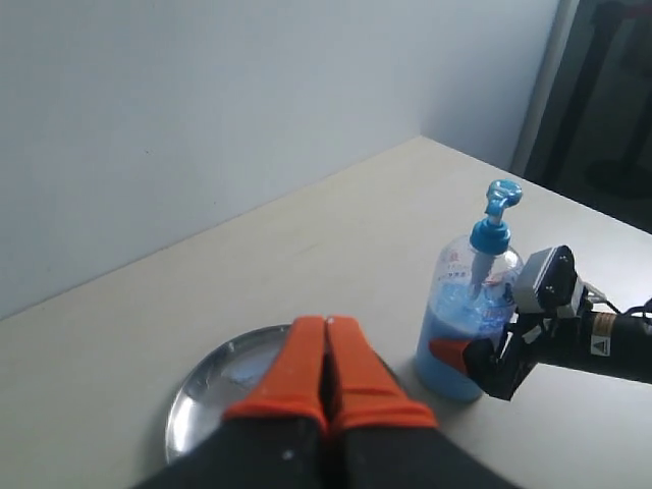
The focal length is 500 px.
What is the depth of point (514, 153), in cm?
157.3
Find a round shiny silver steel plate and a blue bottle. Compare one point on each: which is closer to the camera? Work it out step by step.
Round shiny silver steel plate: at (222, 379), depth ≈ 57.7 cm
Blue bottle: at (472, 305), depth ≈ 49.6 cm
Compare the depths: 49.6 < 57.7
Closer to the camera: blue bottle
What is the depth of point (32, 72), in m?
0.530
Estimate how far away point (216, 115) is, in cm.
71.7
